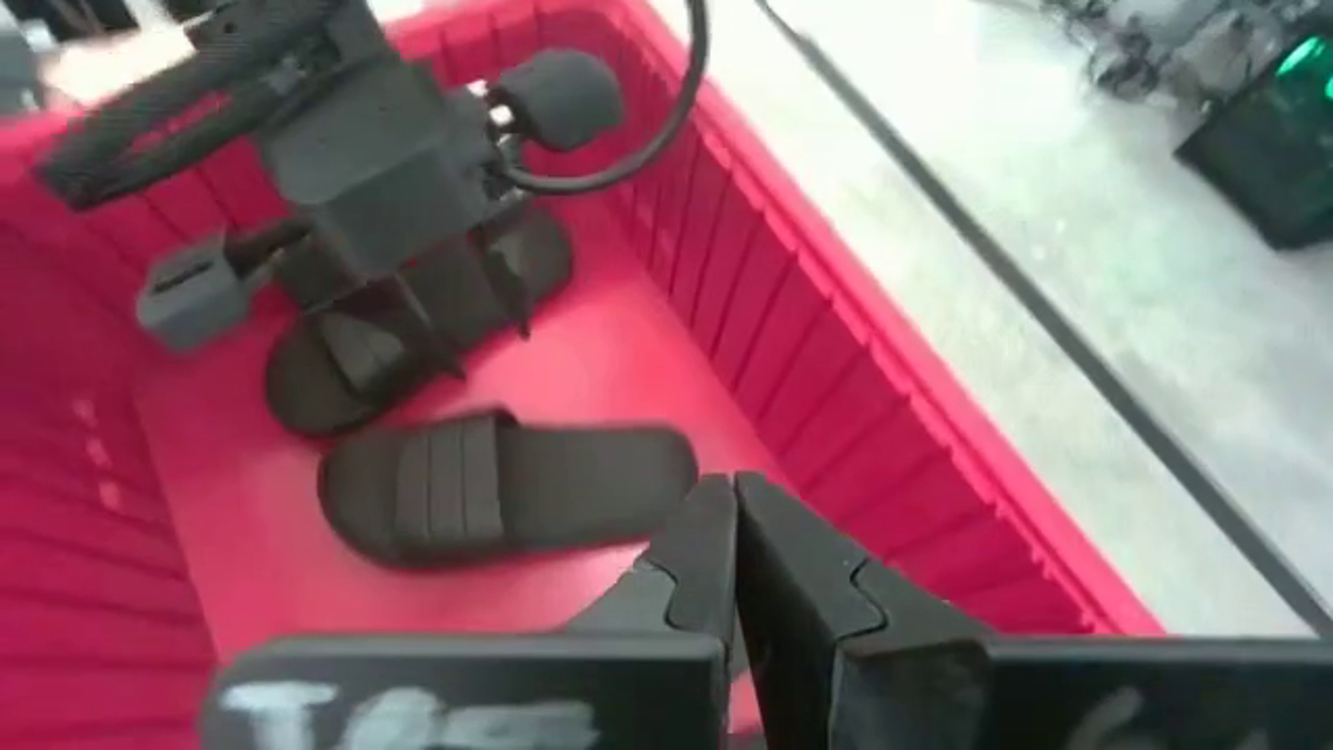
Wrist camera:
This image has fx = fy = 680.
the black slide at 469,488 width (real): 9.2 centimeters
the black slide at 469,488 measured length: 25.1 centimeters
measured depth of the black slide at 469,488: 42.6 centimeters
